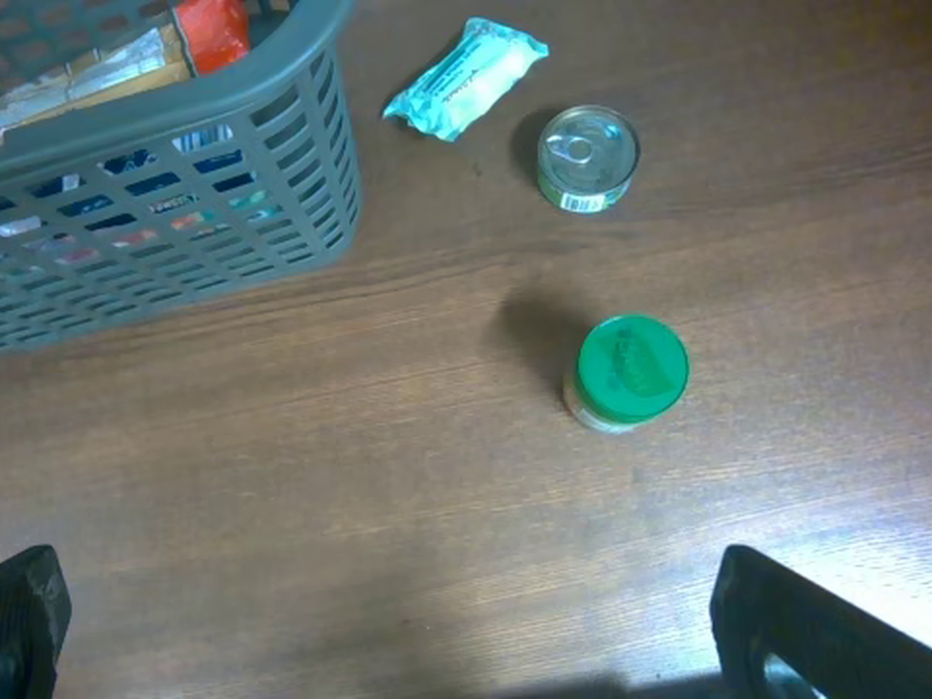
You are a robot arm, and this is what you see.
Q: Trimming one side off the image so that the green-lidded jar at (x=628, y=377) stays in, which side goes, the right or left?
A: left
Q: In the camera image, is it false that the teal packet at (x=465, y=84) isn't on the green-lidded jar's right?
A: no
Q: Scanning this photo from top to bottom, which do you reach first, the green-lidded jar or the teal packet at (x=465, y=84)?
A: the teal packet
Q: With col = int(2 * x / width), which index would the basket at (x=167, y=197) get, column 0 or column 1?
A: column 0
